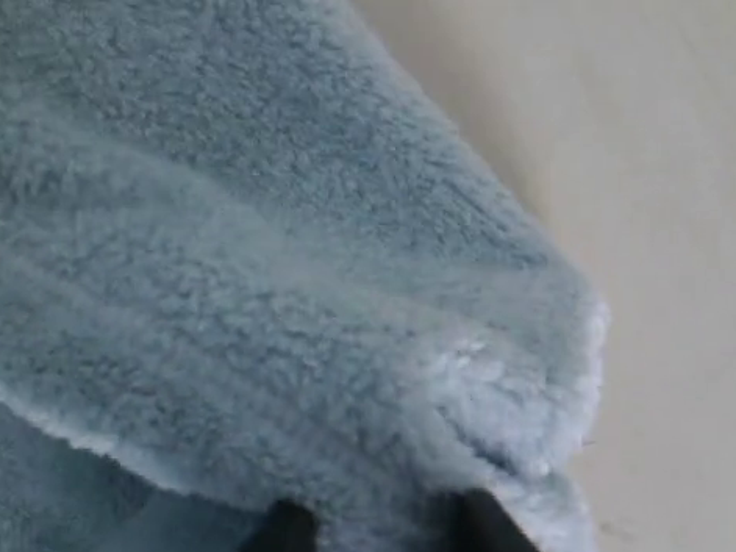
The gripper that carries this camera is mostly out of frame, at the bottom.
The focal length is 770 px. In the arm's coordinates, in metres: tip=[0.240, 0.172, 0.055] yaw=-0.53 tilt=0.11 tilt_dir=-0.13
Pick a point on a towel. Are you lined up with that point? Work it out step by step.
Towel: at (207, 268)
Where the gripper would land: (388, 543)
Offset right in the image ≈ -0.029 m
Offset up in the image ≈ 0.040 m
Image right, in the arm's axes = (cos(yaw), sin(yaw)) = (cos(-0.53), sin(-0.53)) = (0.863, -0.506)
Image up, in the arm's axes = (-sin(yaw), cos(yaw)) = (0.506, 0.863)
Move = offset right * image right + offset up * image up = -0.029 * (0.863, -0.506) + 0.040 * (0.506, 0.863) = (-0.005, 0.049) m
New position = tip + move = (0.240, 0.172) + (-0.005, 0.049) = (0.235, 0.221) m
Length of the move = sqrt((-0.005)^2 + 0.049^2) = 0.049 m
Lined up (within 0.02 m)? 0.049 >= 0.02, so no
